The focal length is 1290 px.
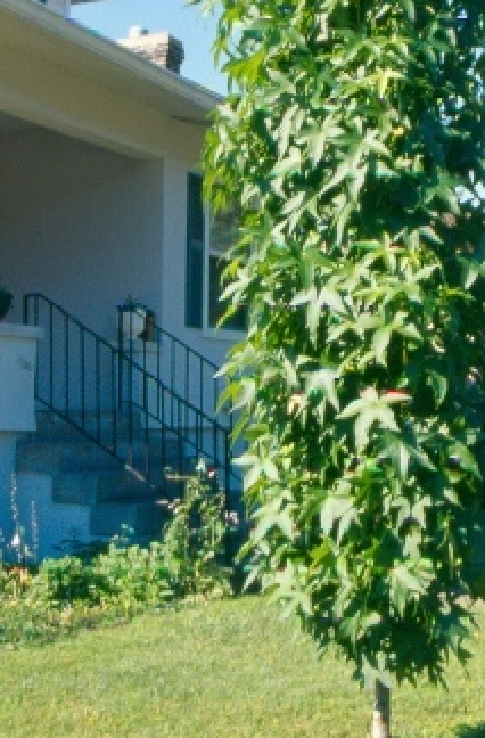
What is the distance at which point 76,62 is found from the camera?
1094 centimetres

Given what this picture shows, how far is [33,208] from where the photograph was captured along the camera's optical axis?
1307 cm

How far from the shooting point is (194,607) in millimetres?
8733

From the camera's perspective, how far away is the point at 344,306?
442 cm

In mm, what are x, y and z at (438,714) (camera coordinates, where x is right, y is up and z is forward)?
(886, -1553, 5930)

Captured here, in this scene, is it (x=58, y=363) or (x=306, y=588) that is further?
(x=58, y=363)

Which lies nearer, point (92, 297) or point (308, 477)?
point (308, 477)

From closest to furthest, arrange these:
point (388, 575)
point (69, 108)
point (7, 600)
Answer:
point (388, 575) → point (7, 600) → point (69, 108)

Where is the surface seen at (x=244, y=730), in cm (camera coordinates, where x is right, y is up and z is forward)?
(1, -153, 562)

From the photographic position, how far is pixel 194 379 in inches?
512

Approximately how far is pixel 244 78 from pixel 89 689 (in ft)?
10.3

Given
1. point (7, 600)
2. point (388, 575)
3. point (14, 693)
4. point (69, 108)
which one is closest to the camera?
point (388, 575)

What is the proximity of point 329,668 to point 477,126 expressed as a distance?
323 cm

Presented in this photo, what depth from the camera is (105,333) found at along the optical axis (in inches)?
496

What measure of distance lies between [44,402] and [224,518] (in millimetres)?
2325

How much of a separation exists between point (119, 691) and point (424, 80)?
3.34 m

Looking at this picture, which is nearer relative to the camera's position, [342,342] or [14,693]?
[342,342]

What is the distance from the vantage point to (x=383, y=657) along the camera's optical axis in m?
4.67

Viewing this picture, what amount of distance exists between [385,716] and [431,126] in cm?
218

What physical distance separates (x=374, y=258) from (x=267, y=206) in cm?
65

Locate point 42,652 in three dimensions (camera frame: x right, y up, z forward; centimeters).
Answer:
(-109, -153, 720)

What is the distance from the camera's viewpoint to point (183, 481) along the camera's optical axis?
1070 cm

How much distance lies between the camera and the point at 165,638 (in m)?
7.58
